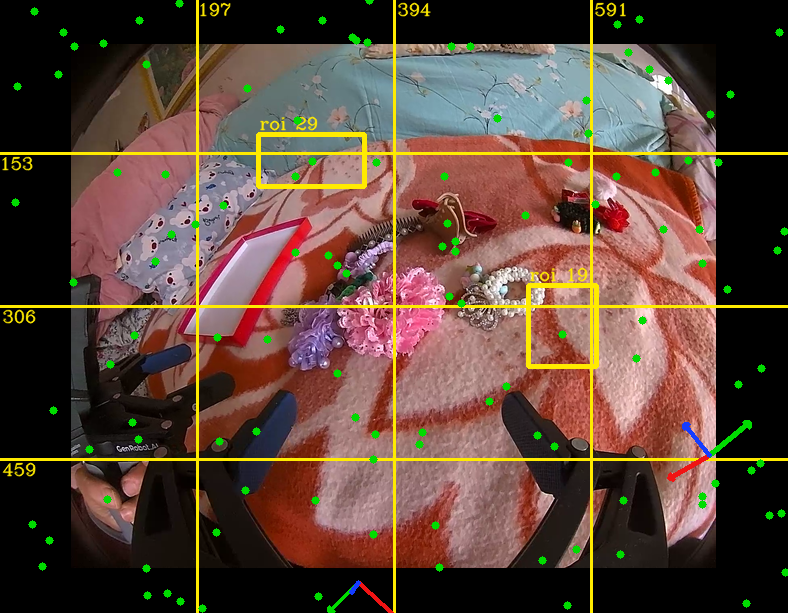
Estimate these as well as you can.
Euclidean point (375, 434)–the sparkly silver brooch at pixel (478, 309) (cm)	13.8
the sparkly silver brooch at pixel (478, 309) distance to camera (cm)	21.7
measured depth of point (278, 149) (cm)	57.1
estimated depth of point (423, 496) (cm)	13.3
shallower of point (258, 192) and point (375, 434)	point (375, 434)
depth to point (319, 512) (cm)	14.1
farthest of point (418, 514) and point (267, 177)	point (267, 177)
